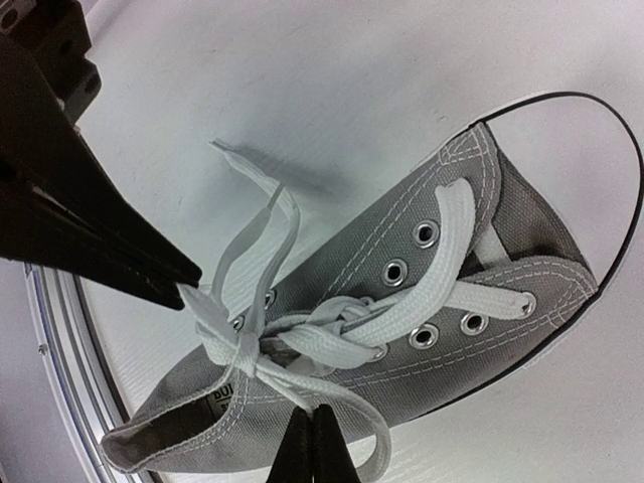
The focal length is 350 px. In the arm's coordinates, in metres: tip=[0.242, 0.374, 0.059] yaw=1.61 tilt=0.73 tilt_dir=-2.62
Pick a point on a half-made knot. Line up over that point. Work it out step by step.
Half-made knot: pixel (239, 347)
Where the gripper would land: (335, 405)
Error right in the image ≈ -0.019 m
Error up in the image ≈ 0.021 m
Image right, in the arm's axes = (cos(yaw), sin(yaw)) = (cos(1.61), sin(1.61)) = (-0.039, 0.999)
Image up, in the arm's axes = (-sin(yaw), cos(yaw)) = (-0.999, -0.039)
Move = error right * image right + error up * image up = -0.019 * (-0.039, 0.999) + 0.021 * (-0.999, -0.039) = (-0.020, -0.020) m
Goal = tip + move = (0.242, 0.374) + (-0.020, -0.020) = (0.222, 0.354) m
Distance to move = sqrt((-0.020)^2 + (-0.020)^2) = 0.028 m
Lined up before the move (within 0.02 m)? 0.028 >= 0.02, so no
